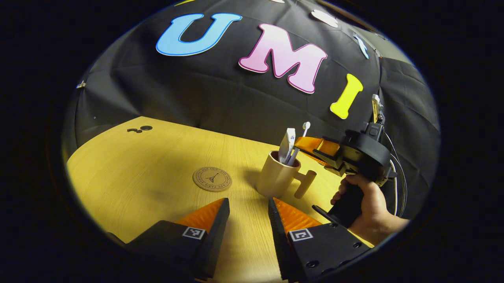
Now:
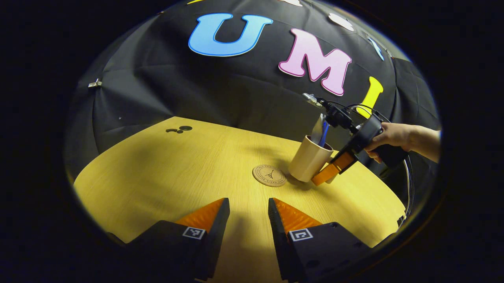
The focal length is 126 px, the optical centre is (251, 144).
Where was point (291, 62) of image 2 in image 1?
[254, 57]
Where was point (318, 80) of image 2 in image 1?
[284, 76]
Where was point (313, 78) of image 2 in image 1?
[278, 74]
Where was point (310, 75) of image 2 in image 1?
[275, 71]
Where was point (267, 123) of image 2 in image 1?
[228, 122]
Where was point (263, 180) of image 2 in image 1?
[201, 183]
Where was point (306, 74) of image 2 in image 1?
[270, 70]
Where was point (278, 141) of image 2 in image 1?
[240, 142]
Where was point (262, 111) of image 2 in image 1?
[222, 110]
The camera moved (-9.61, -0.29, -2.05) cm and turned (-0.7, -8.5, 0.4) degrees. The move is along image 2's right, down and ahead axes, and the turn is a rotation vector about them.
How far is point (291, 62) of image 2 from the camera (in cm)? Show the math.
Match in image 1: (254, 57)
Lens distortion: too large to triangulate
Estimated depth ~ 38.0 cm
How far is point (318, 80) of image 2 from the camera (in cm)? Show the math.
Match in image 1: (284, 76)
Lens distortion: too large to triangulate
Estimated depth ~ 42.4 cm
